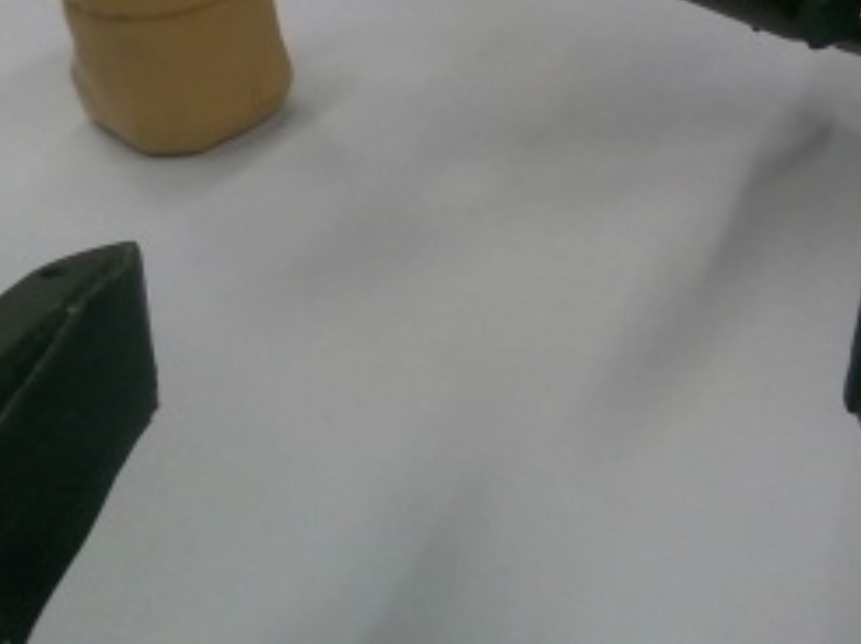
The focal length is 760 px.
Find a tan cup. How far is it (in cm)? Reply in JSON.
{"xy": [180, 75], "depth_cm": 27.4}
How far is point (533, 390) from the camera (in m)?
0.217
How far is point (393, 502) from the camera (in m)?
0.186
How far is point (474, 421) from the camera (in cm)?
20.7
